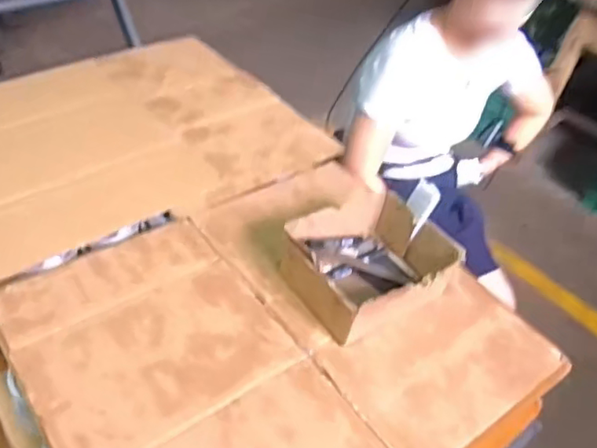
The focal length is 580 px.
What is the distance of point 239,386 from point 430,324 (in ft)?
0.964

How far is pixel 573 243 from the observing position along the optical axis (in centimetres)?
251.9

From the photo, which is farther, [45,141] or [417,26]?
[417,26]

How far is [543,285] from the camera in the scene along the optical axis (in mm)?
2105

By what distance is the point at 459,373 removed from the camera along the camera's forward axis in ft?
2.566

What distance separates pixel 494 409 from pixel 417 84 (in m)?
0.700

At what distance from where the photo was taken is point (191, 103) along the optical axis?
111.5cm

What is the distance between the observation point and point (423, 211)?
2.782 ft

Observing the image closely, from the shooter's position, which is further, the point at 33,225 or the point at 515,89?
the point at 515,89

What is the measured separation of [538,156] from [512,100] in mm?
1458

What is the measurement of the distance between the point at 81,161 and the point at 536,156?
2.225m

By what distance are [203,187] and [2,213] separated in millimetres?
309

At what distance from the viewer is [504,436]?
0.791 m

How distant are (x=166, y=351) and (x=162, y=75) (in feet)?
2.162

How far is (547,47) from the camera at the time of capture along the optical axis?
2.294m

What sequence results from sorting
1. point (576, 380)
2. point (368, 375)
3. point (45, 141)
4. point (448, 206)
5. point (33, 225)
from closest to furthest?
point (368, 375), point (33, 225), point (45, 141), point (448, 206), point (576, 380)

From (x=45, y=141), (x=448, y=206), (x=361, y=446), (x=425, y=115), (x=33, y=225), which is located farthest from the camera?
(x=448, y=206)

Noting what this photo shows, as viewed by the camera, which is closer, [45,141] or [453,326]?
[453,326]

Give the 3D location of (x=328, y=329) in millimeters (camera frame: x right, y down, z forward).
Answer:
(40, 140, 774)

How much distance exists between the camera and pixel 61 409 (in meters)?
0.638

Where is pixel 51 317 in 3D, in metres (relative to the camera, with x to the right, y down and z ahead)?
(-0.320, 0.121, 0.731)

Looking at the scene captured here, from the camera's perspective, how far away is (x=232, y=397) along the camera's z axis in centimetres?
69.3

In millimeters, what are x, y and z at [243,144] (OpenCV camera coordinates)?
(-98, -143, 1035)
